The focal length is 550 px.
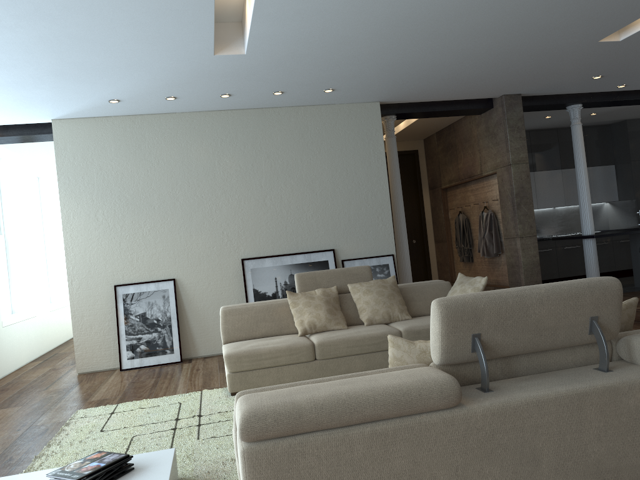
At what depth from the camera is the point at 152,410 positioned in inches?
175

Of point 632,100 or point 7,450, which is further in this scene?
point 632,100

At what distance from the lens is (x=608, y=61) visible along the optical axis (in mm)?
6527

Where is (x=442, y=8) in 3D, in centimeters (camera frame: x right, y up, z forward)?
(99, 187, 448)

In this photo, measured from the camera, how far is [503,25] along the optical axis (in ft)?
16.4

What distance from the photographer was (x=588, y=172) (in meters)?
10.9

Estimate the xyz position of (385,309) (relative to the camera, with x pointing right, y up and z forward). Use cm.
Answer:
(62, -67, 529)

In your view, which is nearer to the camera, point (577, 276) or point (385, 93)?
point (385, 93)

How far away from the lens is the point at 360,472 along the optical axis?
5.87ft

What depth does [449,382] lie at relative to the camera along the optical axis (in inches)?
73.9

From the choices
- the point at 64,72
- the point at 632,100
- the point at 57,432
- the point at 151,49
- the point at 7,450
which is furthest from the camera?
the point at 632,100

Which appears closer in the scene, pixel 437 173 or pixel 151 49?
pixel 151 49

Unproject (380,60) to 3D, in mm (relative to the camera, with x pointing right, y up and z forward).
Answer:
(617, 1819, 5610)

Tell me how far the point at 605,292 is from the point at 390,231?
5.09 meters

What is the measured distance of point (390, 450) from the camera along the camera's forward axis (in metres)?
1.81

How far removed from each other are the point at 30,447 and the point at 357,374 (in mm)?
2946

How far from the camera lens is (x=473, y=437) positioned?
1868 millimetres

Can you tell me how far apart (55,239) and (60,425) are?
6694 mm

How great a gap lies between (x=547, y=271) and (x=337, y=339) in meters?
6.69

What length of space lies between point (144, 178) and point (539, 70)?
4.90m

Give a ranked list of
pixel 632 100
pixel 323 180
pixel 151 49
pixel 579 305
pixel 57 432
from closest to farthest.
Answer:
pixel 579 305 → pixel 57 432 → pixel 151 49 → pixel 323 180 → pixel 632 100

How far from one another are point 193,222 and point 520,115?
4659 millimetres

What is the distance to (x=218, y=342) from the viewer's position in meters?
6.77
